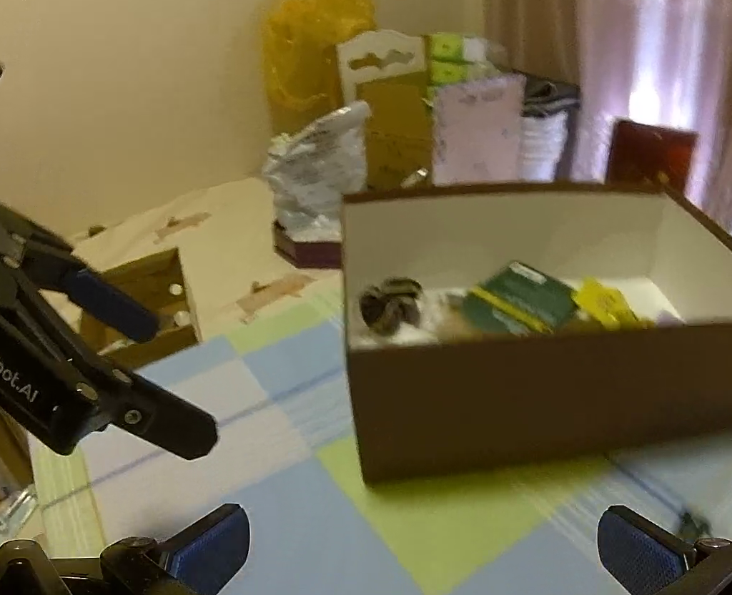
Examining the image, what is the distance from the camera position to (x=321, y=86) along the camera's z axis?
5.108 feet

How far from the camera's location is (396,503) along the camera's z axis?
337 mm

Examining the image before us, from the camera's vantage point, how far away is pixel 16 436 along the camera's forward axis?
0.698 metres

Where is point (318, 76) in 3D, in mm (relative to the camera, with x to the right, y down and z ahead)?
(-157, -679, 1535)

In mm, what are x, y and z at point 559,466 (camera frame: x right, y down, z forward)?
(138, 120, 350)

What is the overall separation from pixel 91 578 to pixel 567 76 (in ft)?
6.440

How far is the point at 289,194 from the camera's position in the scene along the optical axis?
4.136ft

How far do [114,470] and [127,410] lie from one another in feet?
0.894

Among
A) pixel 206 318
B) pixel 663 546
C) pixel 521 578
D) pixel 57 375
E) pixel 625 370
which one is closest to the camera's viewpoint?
pixel 663 546

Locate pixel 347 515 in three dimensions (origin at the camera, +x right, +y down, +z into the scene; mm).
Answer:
(-15, 143, 331)

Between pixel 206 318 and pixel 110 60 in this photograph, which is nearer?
pixel 206 318

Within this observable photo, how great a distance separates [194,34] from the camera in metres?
1.477

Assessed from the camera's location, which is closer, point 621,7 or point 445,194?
point 445,194

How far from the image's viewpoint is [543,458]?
35.1 centimetres

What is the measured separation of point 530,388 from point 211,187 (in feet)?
5.338

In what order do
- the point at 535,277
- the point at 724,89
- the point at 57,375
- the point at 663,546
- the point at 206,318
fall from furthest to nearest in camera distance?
the point at 724,89
the point at 206,318
the point at 535,277
the point at 57,375
the point at 663,546

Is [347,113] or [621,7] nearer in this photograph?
[347,113]

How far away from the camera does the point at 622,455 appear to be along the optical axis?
1.154 ft

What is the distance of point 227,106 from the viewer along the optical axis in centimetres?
164.8

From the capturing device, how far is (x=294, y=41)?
1.484m

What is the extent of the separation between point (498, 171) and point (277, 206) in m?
0.646

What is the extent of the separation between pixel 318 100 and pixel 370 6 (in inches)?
13.98

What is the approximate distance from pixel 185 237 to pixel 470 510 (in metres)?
1.287
